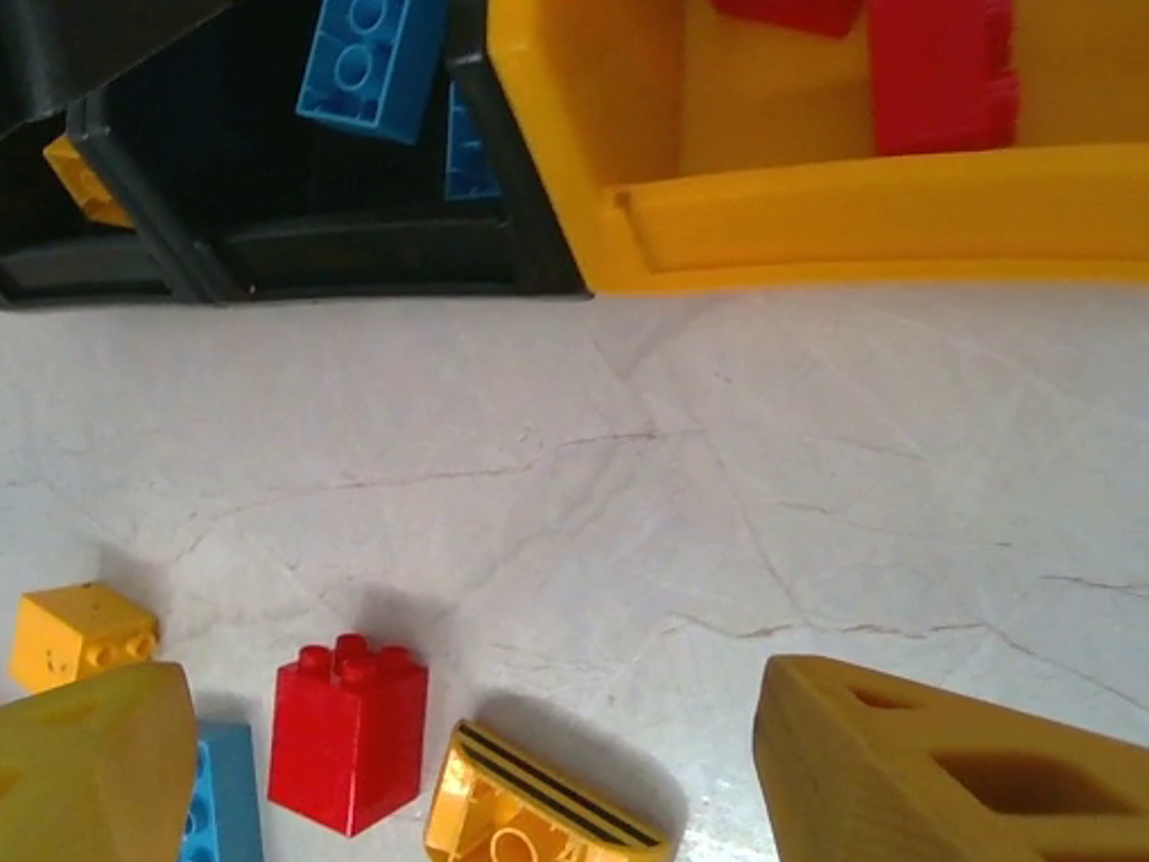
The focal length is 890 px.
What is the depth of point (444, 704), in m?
0.257
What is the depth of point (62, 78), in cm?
11.4
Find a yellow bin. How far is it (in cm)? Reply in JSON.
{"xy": [876, 202], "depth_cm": 16.1}
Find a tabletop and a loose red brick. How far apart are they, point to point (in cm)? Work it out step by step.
Tabletop: pixel (831, 485), depth: about 20.3 cm
Loose red brick: pixel (349, 731), depth: about 23.6 cm
Difference across the image: about 13.4 cm
Depth difference = 23.6 - 20.3 = 3.3 cm
Distance = sqrt(difference across the image^2 + depth difference^2) = sqrt(13.4^2 + 3.3^2) = 13.8 cm
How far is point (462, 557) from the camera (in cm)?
25.6
